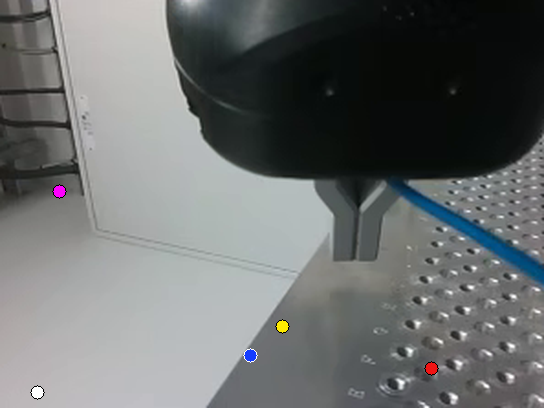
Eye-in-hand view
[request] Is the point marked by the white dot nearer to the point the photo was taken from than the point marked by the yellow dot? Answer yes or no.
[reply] no
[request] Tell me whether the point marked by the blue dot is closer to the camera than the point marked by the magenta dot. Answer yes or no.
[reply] yes
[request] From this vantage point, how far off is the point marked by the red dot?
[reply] 219 millimeters
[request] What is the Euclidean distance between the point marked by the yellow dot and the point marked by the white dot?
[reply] 1063 millimeters
